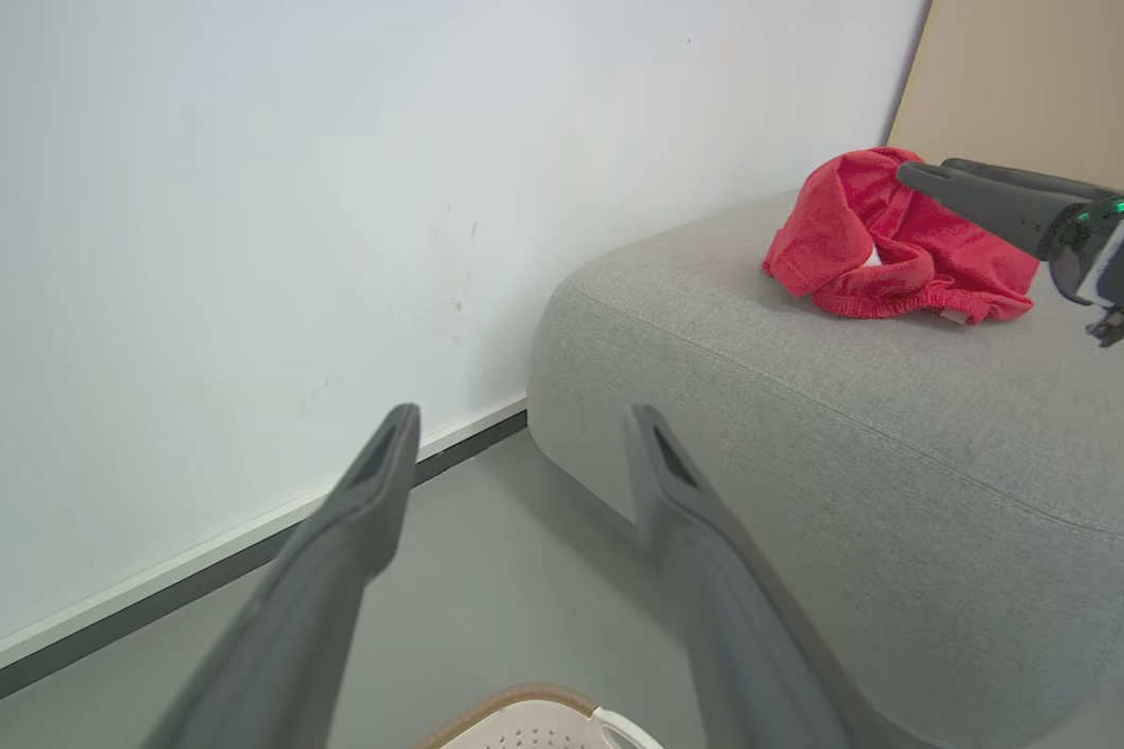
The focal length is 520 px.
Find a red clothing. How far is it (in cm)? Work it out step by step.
Pixel: (951, 267)
Edge pixels: (799, 194), (1020, 315)
Span in the image = sqrt((1020 - 799)^2 + (315 - 194)^2) = 252 px
Physical span ≈ 20.6 cm
Distance from the camera = focal length * physical span / span in the image = 520 * 20.6 / 252 = 42.5 cm
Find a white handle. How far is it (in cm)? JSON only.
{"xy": [613, 722], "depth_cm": 35.8}
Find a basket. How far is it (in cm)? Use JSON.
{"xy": [538, 722], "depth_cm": 38.8}
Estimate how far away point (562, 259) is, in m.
0.731
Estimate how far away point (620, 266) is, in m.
0.546
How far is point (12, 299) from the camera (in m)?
0.373
